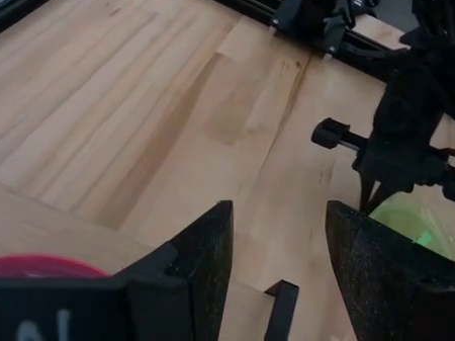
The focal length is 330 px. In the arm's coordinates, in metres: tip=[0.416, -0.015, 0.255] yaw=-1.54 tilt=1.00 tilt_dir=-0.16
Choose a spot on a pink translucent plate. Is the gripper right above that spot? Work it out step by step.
Pink translucent plate: pixel (15, 268)
Where the gripper would land: (192, 335)
Error right in the image ≈ -0.110 m
Error up in the image ≈ 0.005 m
Image right, in the arm's axes = (cos(yaw), sin(yaw)) = (cos(-1.54), sin(-1.54)) = (0.031, -1.000)
Image up, in the arm's axes = (-sin(yaw), cos(yaw)) = (1.000, 0.031)
Move = error right × image right + error up × image up = -0.110 × (0.031, -1.000) + 0.005 × (1.000, 0.031) = (0.002, 0.110) m
New position = tip + move = (0.416, -0.015) + (0.002, 0.110) = (0.418, 0.095) m
Distance to move = √(0.002² + 0.110²) = 0.110 m
Lined up (within 0.02 m)? 0.110 ≥ 0.02, so no
